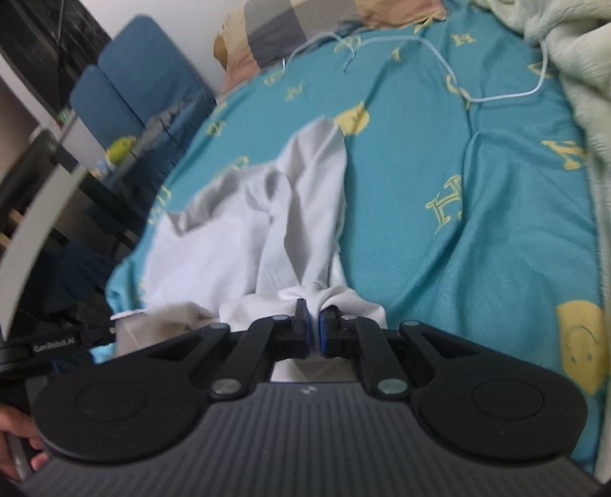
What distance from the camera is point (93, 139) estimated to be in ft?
4.26

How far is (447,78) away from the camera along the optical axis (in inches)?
12.65

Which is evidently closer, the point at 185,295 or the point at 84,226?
the point at 185,295

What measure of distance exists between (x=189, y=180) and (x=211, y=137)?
0.13m

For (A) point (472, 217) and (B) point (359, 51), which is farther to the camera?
(B) point (359, 51)

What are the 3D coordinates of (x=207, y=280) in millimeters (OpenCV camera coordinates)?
(-83, 34, 218)

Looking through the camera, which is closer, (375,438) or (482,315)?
(375,438)

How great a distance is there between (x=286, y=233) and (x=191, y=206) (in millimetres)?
195

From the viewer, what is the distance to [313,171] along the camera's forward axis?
0.27 m

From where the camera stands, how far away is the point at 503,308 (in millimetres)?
155

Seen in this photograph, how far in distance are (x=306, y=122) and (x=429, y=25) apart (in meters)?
0.43

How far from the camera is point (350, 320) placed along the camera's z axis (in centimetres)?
9.9

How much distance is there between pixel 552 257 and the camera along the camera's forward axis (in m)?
0.16

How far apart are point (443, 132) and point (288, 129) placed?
24.0 centimetres

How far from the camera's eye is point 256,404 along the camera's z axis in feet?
0.17

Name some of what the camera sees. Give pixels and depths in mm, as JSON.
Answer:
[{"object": "white T-shirt", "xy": [237, 245], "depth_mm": 225}]

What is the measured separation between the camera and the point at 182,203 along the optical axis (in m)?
0.46

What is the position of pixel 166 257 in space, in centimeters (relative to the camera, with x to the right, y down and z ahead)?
(-15.6, 2.2, 28.0)
